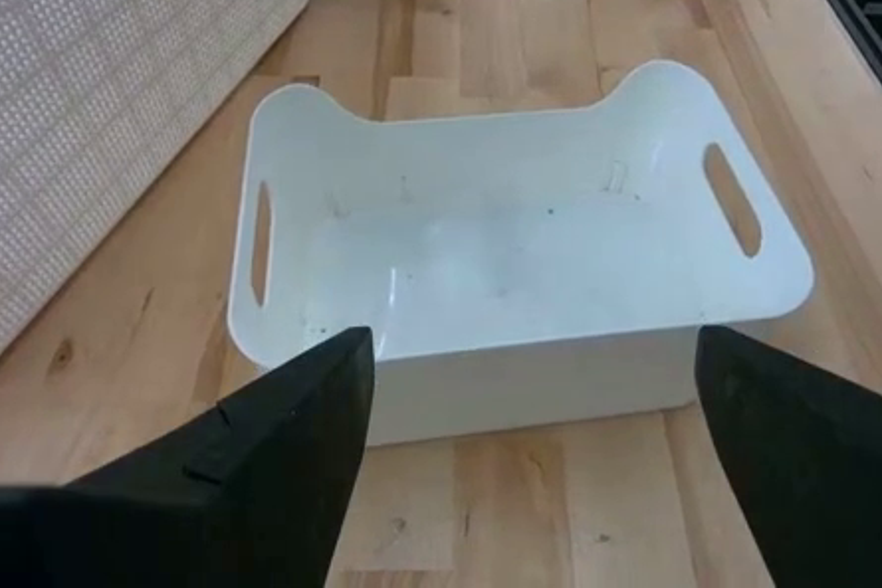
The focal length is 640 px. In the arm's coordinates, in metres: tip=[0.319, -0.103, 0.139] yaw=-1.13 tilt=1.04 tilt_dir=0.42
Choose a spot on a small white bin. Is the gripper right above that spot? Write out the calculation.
Small white bin: pixel (516, 262)
Where the gripper would land: (494, 566)
Offset right in the image: about 0.012 m
Offset up in the image: about 0.136 m
Image right, in the arm's axes = (cos(yaw), sin(yaw)) = (cos(-1.13), sin(-1.13)) = (0.427, -0.904)
Image up, in the arm's axes = (-sin(yaw), cos(yaw)) = (0.904, 0.427)
Move = offset right * image right + offset up * image up = 0.012 * (0.427, -0.904) + 0.136 * (0.904, 0.427) = (0.128, 0.047) m
Goal = tip + move = (0.319, -0.103) + (0.128, 0.047) = (0.447, -0.056) m
Distance to move = sqrt(0.128^2 + 0.047^2) = 0.136 m
Lined up (within 0.02 m)? 0.136 >= 0.02, so no
